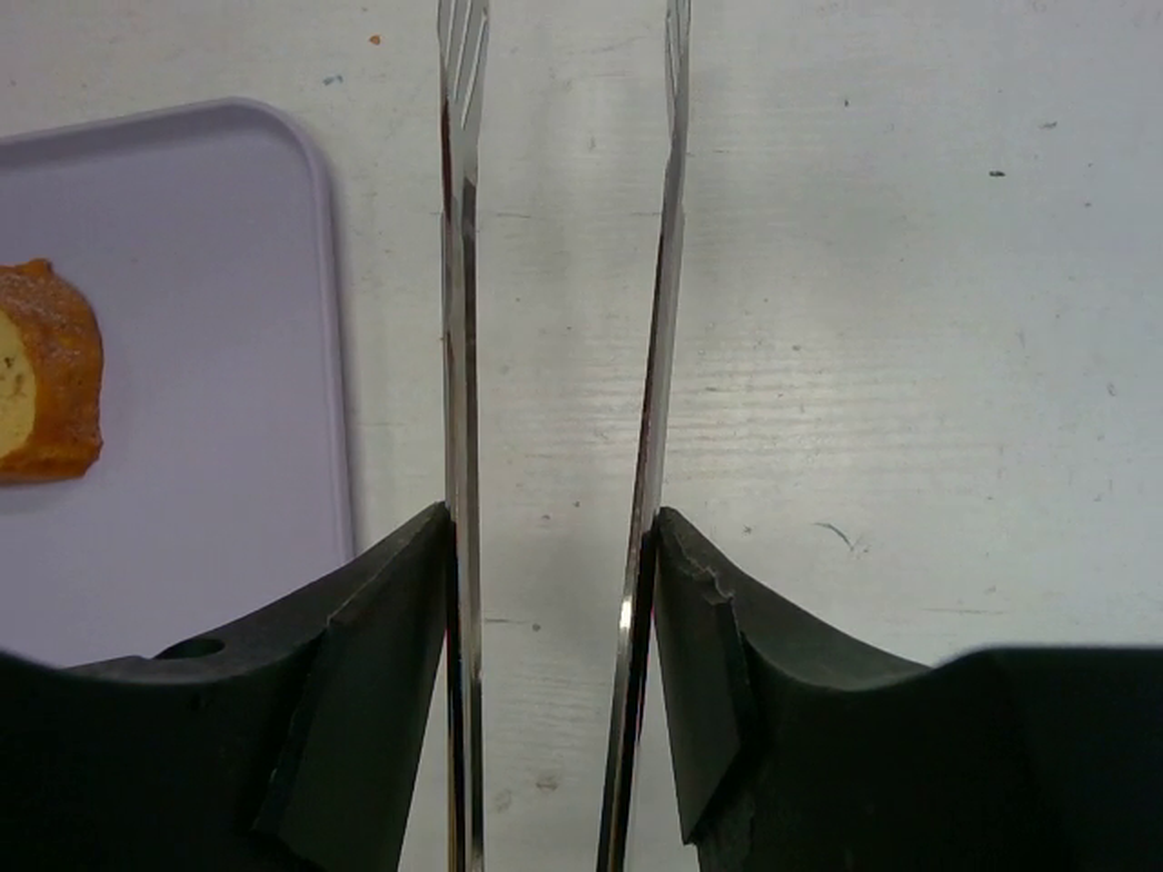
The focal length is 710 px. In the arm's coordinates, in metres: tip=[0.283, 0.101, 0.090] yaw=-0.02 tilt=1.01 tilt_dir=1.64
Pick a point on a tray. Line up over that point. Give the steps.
Tray: pixel (188, 217)
Where the gripper would land: (596, 527)
Offset right in the image ≈ -0.143 m
Offset up in the image ≈ 0.107 m
Image right, in the arm's axes = (cos(yaw), sin(yaw)) = (cos(-0.02), sin(-0.02)) = (1.000, -0.020)
Image up, in the arm's axes = (-sin(yaw), cos(yaw)) = (0.020, 1.000)
Move = offset right × image right + offset up × image up = -0.143 × (1.000, -0.020) + 0.107 × (0.020, 1.000) = (-0.141, 0.110) m
New position = tip + move = (0.283, 0.101) + (-0.141, 0.110) = (0.142, 0.211) m
Length of the move = √((-0.141)² + 0.110²) = 0.179 m
Lined up to begin with (within 0.02 m)? 0.179 ≥ 0.02, so no
